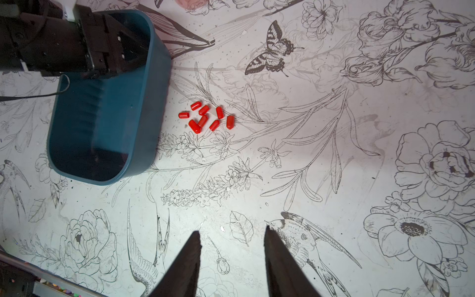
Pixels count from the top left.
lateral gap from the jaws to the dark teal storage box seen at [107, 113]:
24.5 cm to the left
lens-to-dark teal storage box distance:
32.3 cm
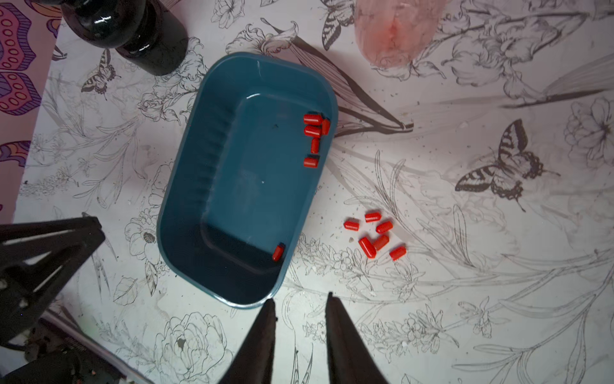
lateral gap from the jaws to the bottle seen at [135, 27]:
20.7 cm to the left
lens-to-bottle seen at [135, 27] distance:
26.5 cm
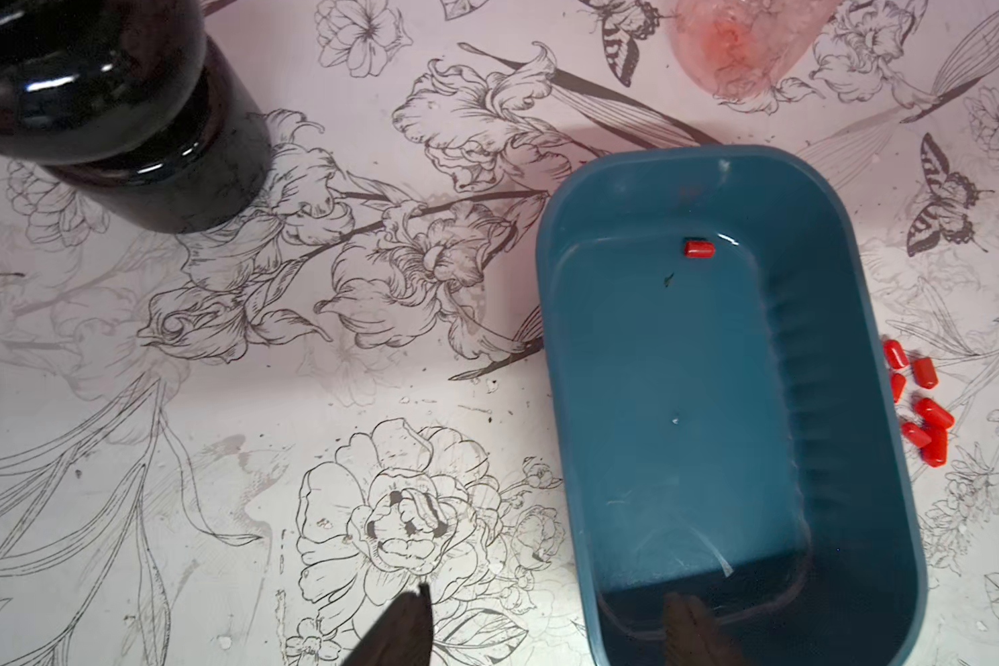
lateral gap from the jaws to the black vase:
15.6 cm to the left
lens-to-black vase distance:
15.0 cm
